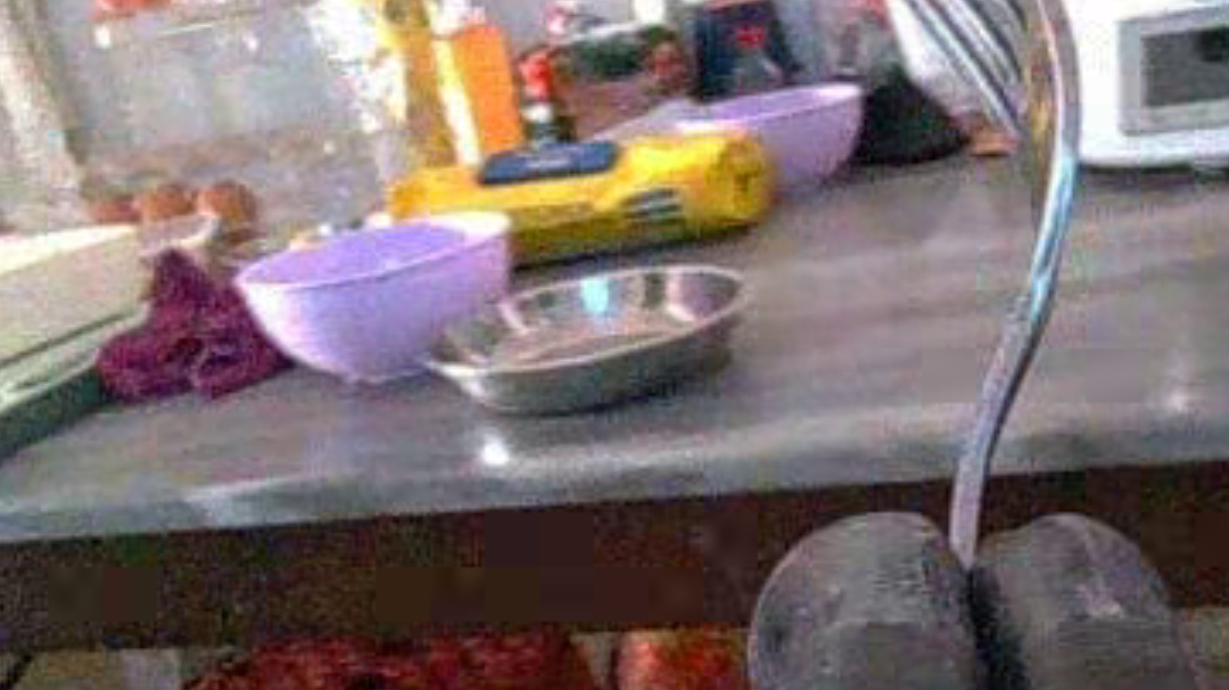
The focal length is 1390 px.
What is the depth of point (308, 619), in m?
0.641
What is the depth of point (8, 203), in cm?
132.4
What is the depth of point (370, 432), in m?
0.644
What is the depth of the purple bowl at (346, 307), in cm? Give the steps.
Actual span ≈ 12.3 cm
Edges: (259, 320), (506, 286)
Span in the image = sqrt((506 - 259)^2 + (320 - 286)^2) = 249 px
Distance from the camera = focal length * actual span / span in the image = 1390 * 12.3 / 249 = 68.7 cm
